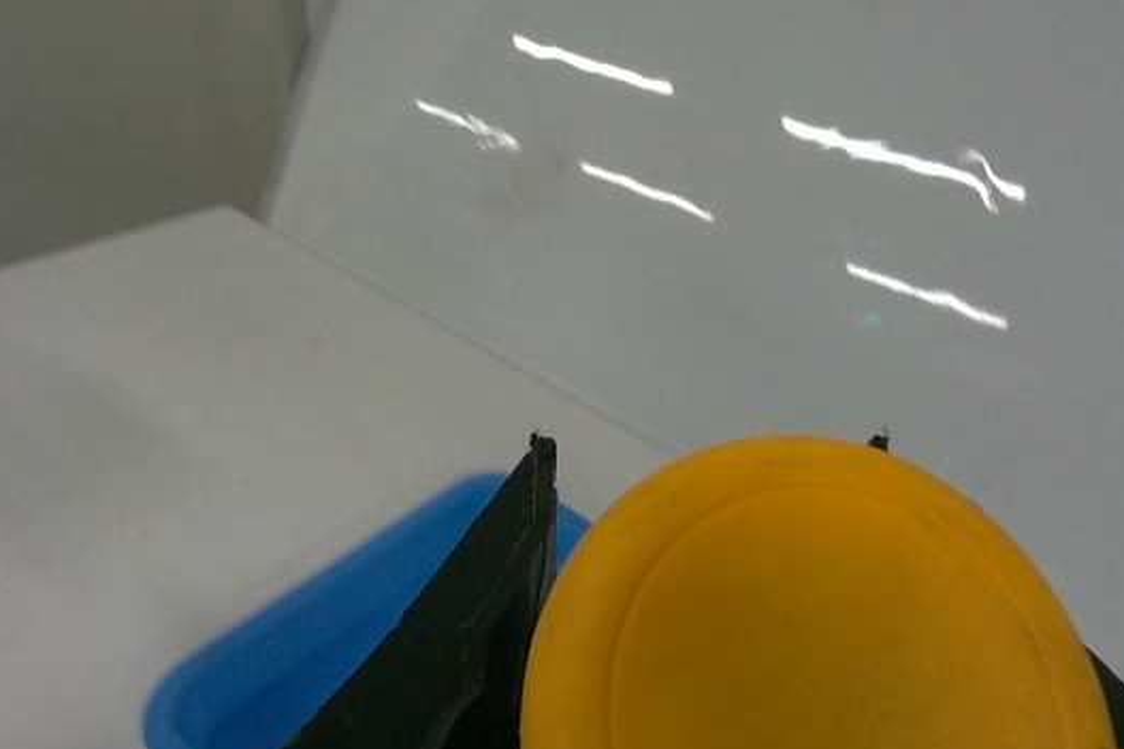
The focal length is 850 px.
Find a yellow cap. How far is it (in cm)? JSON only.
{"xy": [790, 609], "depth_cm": 6.5}
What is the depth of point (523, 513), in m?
0.082
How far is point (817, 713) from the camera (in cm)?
6.0
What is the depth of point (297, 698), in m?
0.460
